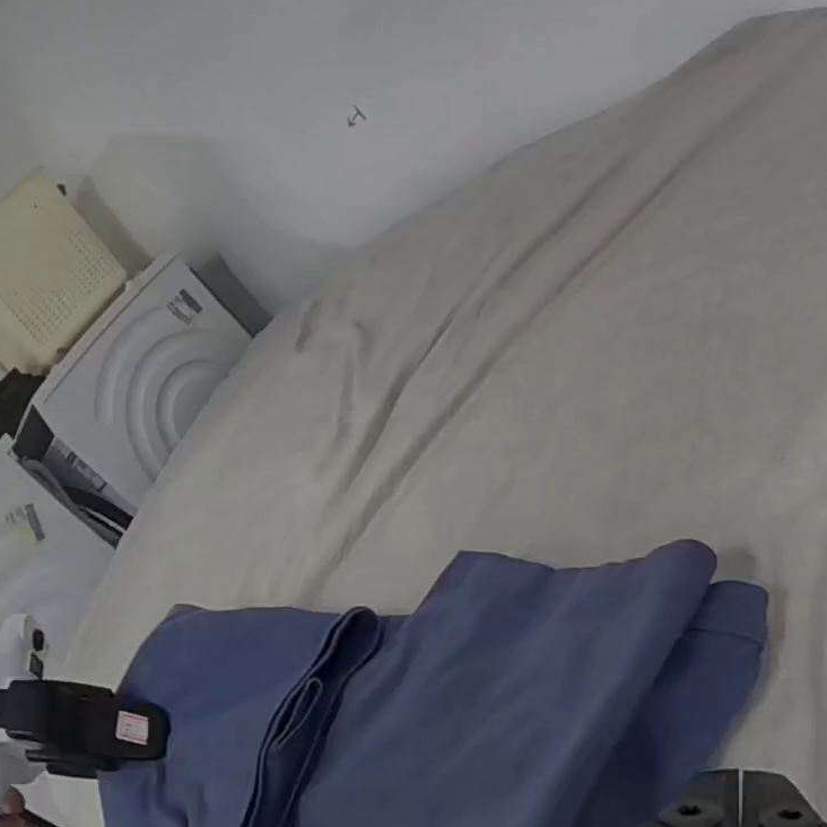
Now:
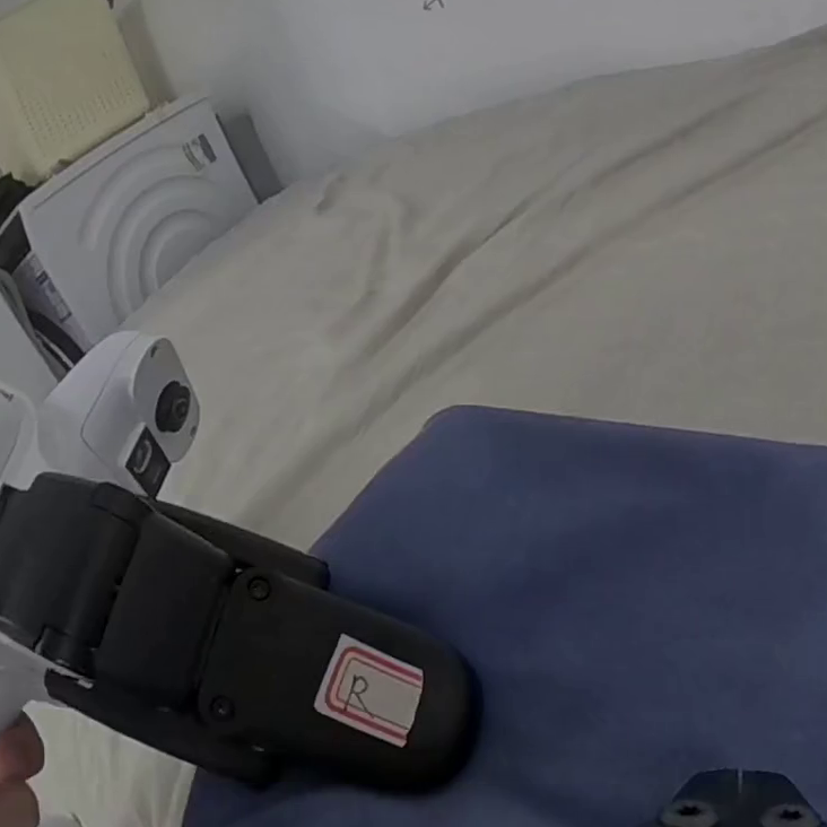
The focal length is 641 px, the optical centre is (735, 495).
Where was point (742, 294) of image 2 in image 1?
[605, 373]
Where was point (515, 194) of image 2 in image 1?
[445, 306]
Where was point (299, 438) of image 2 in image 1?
[305, 570]
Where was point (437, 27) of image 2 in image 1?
[366, 139]
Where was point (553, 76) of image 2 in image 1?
[483, 156]
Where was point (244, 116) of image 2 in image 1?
[218, 261]
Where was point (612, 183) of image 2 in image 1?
[517, 279]
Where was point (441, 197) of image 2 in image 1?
[390, 318]
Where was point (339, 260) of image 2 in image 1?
[318, 397]
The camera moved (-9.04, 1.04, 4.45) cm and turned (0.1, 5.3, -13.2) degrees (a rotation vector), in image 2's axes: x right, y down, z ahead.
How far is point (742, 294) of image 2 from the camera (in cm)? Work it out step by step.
In image 1: (605, 373)
Lens distortion: small
Without the rotation = (605, 373) rotated by (-0.1, -5.3, 13.2) degrees = (575, 338)
Disparity in x = 575 − 742 = -167 px
Pixels from centre = 575 − 735 = -160 px
Depth = (focal length × move right − pixels from centre × move ahead) / disparity = (641 × (-9.04) − (-160) × 4.45) / (-167) = (-5794.64 − (-712)) / (-167) = -5082.64 / (-167) = 30.4 cm
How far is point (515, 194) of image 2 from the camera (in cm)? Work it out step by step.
In image 1: (445, 306)
Lens distortion: too large to triangulate
Estimated depth ≈ 47.2 cm
